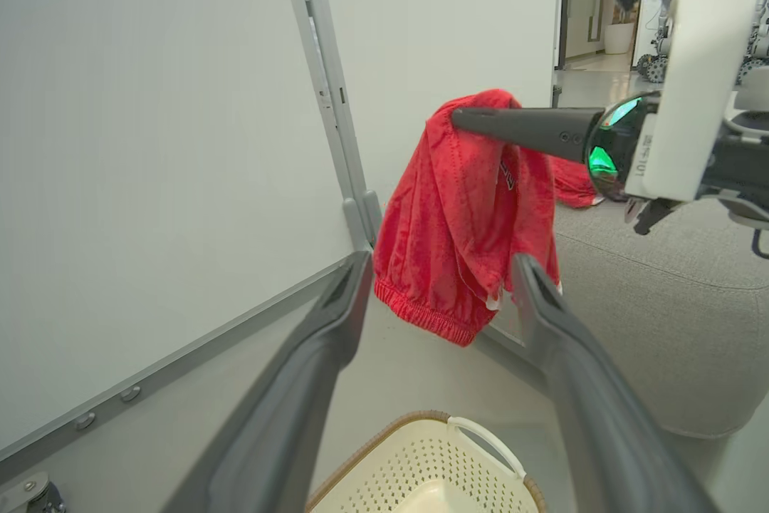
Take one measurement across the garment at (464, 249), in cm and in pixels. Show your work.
Real size ≈ 17.1 cm
Edge pixels: (457, 99), (469, 343)
Size in pixels = sqrt((469 - 457)^2 + (343 - 99)^2) = 244 px
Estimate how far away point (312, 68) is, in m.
0.75
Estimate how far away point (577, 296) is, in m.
0.47
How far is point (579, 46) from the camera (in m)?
4.21
